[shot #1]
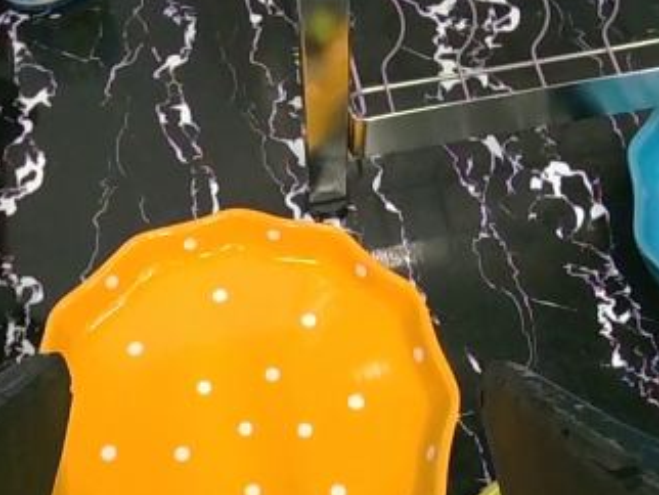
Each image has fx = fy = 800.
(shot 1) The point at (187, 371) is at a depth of 0.370 m.
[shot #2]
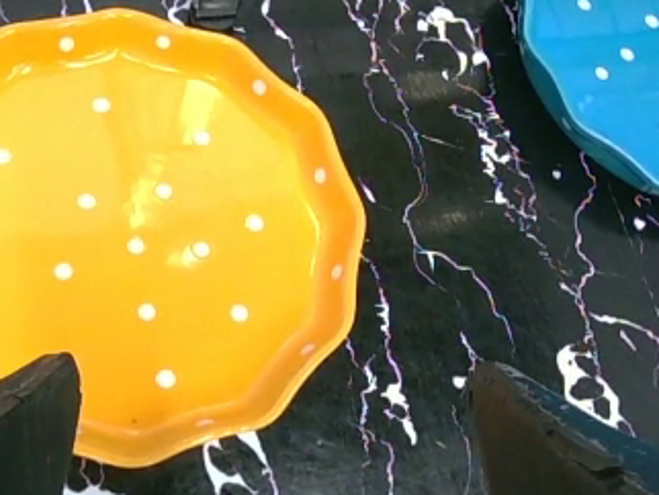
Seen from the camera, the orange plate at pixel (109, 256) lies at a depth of 0.317 m.
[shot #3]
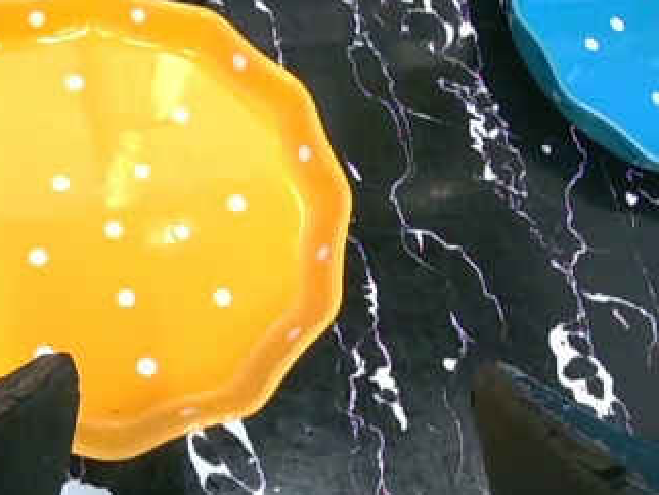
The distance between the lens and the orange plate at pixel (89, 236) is 0.305 m.
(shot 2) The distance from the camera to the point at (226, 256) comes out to 0.331 m.
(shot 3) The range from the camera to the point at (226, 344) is 0.304 m.
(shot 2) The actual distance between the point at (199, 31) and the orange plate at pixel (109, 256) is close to 0.110 m.
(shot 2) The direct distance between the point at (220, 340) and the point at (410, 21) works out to 0.206 m.
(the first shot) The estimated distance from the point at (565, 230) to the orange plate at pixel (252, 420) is 0.186 m.
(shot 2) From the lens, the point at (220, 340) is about 0.316 m away.
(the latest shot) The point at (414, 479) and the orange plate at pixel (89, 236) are 0.160 m apart.
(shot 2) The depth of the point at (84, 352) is 0.299 m.
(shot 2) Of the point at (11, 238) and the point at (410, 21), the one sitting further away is the point at (410, 21).
